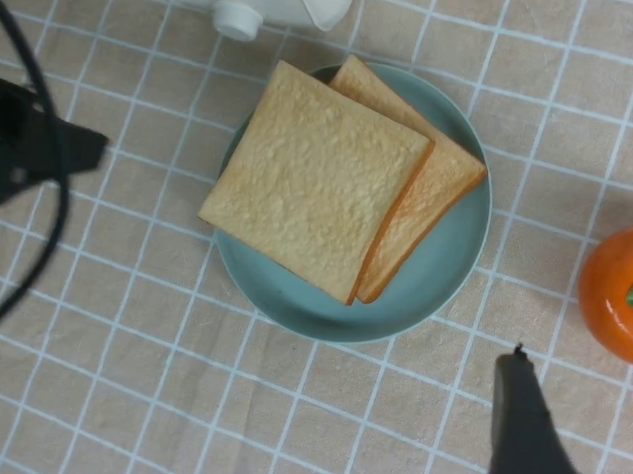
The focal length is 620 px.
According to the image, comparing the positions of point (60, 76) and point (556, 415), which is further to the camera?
point (60, 76)

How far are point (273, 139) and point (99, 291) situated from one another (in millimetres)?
179

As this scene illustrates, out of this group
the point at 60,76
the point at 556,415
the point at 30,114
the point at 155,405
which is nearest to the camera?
the point at 30,114

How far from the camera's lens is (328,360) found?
417mm

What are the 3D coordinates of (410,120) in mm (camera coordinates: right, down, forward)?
(59, -73, 390)

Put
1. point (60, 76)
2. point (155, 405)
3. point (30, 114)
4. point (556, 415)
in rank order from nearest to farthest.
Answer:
point (30, 114)
point (556, 415)
point (155, 405)
point (60, 76)

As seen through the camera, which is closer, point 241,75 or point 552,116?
point 552,116

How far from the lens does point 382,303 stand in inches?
16.15

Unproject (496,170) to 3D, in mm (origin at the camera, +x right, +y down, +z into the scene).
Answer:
(118, -44, 402)

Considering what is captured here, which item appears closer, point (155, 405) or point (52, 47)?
point (155, 405)

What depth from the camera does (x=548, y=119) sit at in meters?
0.40

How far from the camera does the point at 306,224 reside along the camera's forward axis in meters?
0.39

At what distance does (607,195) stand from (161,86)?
1.068ft

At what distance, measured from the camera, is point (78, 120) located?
496mm

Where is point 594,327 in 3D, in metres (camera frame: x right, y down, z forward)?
(0.155, 0.051, 0.337)

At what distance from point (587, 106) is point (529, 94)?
0.125ft

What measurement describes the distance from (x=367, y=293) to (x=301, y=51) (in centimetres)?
18.4

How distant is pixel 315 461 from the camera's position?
1.341ft

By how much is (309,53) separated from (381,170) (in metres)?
0.12

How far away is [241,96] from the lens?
46.2 cm

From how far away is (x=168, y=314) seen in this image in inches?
17.89

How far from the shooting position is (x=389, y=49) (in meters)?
0.43

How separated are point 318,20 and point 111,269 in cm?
23.2
